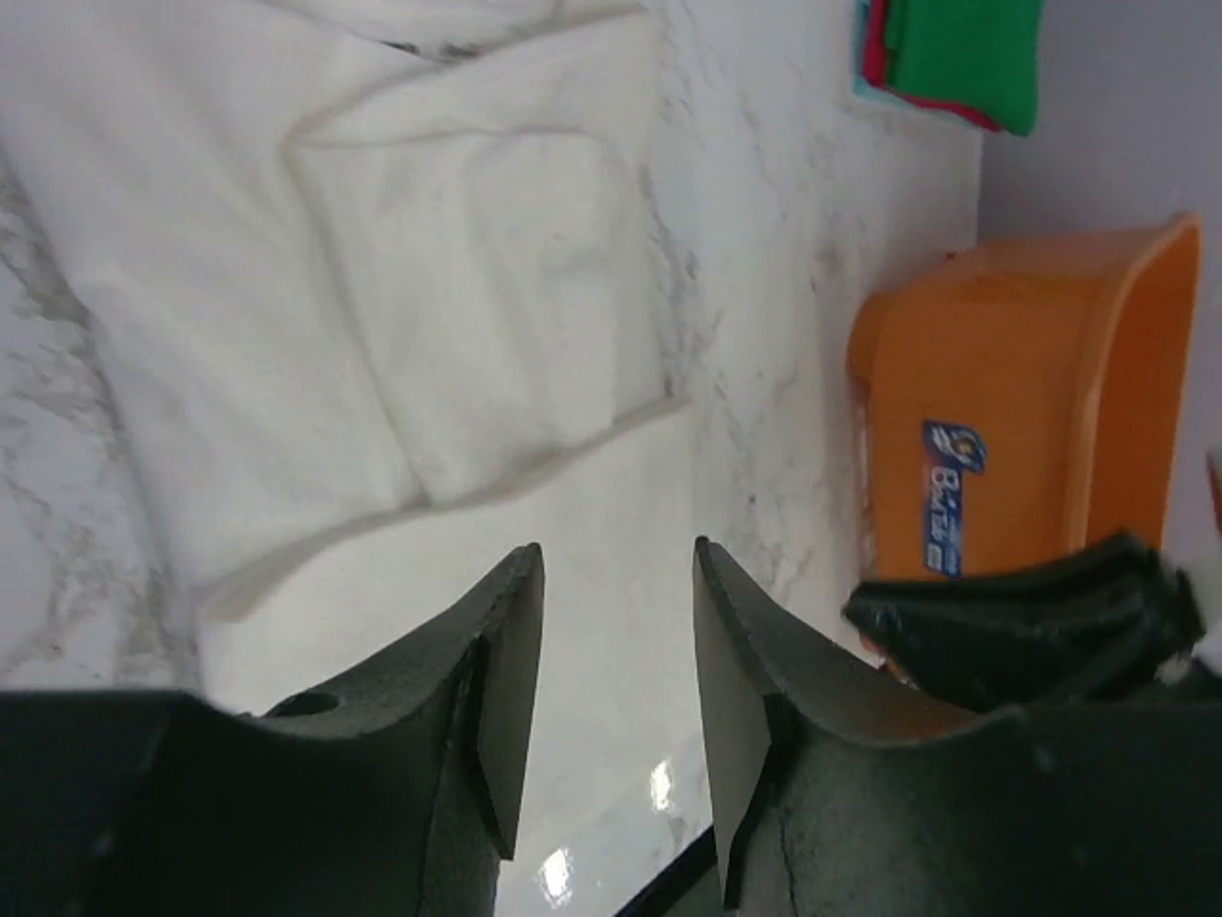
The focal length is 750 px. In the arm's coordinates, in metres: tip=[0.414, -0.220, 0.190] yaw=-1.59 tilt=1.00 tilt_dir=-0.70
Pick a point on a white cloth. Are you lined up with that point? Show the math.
White cloth: pixel (604, 507)
Going straight down, the gripper lands at: (285, 459)
Error right in the image ≈ 0.142 m
Error up in the image ≈ -0.038 m
Image right, in the arm's axes = (cos(yaw), sin(yaw)) = (cos(-1.59), sin(-1.59)) = (-0.019, -1.000)
Image up, in the arm's axes = (-sin(yaw), cos(yaw)) = (1.000, -0.019)
Move = error right × image right + error up × image up = 0.142 × (-0.019, -1.000) + (-0.038) × (1.000, -0.019) = (-0.041, -0.141) m
Goal = tip + move = (0.414, -0.220) + (-0.041, -0.141) = (0.373, -0.361) m
Length of the move = √((-0.041)² + (-0.141)²) = 0.147 m
Lined up (within 0.02 m)? 0.147 ≥ 0.02, so no
